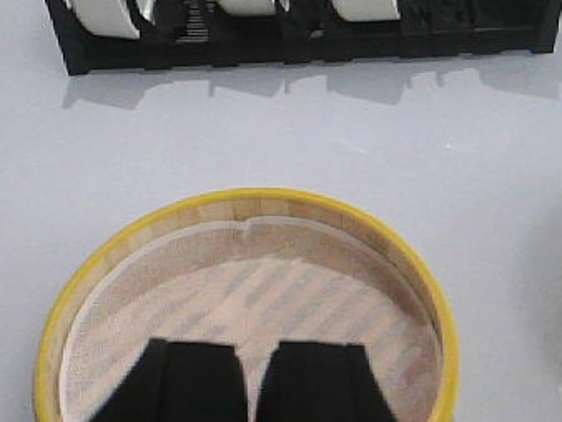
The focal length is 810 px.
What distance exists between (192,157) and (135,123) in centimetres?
6.2

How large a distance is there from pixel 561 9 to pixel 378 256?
0.937 feet

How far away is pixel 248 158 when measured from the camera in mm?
607

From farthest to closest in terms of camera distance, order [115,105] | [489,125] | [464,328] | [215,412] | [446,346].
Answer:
1. [115,105]
2. [489,125]
3. [464,328]
4. [446,346]
5. [215,412]

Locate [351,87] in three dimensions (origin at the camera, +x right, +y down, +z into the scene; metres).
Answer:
(0.056, -0.099, 0.653)

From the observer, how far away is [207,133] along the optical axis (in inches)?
24.74

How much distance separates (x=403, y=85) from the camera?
0.648m

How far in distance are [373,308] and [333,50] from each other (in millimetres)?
267

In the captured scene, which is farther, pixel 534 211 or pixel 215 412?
pixel 534 211

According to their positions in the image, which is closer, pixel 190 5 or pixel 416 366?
pixel 416 366

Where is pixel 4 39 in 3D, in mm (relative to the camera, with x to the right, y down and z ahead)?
(-249, -155, 729)

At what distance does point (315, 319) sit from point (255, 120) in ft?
0.694

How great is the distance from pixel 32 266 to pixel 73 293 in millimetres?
108

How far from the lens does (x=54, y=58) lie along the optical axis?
70.4cm

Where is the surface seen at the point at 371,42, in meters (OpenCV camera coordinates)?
(0.073, -0.136, 0.659)

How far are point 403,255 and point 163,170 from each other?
223mm

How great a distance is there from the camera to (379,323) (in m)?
0.469

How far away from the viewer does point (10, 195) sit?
1.959 feet

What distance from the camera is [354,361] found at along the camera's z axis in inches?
4.35

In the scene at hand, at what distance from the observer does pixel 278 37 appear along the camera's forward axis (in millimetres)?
667

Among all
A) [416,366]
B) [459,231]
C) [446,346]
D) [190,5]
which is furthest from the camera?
[190,5]

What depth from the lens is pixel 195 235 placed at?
1.671 ft

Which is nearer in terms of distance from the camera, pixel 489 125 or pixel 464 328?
pixel 464 328
